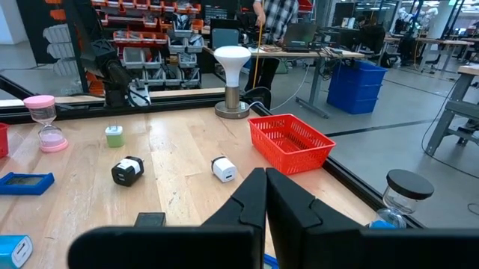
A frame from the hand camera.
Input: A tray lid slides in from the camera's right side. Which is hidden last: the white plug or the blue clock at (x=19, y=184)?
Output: The blue clock.
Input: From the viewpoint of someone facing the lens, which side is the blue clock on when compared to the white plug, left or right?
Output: Right.
